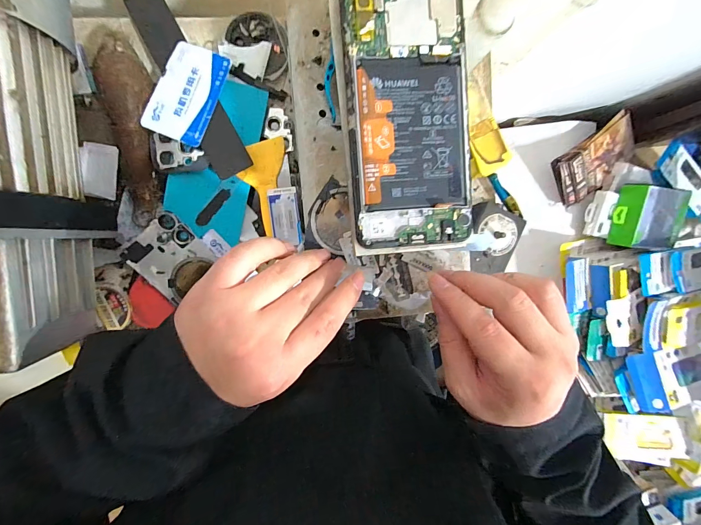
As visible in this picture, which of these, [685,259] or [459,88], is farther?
[685,259]

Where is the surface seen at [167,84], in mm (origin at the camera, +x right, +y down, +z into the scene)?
(-163, -158, 282)

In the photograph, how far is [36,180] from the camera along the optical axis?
20.6cm

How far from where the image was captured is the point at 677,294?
2.222ft

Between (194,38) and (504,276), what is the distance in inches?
13.58

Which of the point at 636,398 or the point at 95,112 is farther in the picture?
the point at 636,398

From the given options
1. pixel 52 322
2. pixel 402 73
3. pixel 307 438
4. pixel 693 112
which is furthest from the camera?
pixel 693 112

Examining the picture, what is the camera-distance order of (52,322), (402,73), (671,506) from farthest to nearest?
(671,506) > (52,322) > (402,73)

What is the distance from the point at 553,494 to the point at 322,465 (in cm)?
17.3

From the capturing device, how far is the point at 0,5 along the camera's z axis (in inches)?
7.33

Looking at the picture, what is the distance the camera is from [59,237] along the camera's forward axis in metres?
0.22

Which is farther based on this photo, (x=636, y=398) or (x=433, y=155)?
(x=636, y=398)

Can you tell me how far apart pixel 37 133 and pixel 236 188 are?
135 millimetres

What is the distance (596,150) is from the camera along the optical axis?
0.72 meters

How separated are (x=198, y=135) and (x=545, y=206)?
81.1 centimetres

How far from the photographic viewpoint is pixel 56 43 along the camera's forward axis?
221 mm

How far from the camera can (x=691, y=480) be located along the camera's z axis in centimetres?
84.0

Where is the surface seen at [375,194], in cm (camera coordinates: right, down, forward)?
(1.5, -4.1, 19.1)

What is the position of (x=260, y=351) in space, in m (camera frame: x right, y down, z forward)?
(-0.049, 0.048, 0.170)

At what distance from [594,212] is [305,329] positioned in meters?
0.83

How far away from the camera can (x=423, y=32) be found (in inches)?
7.40

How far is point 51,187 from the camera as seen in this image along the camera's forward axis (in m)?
0.21

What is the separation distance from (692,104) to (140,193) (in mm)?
1014
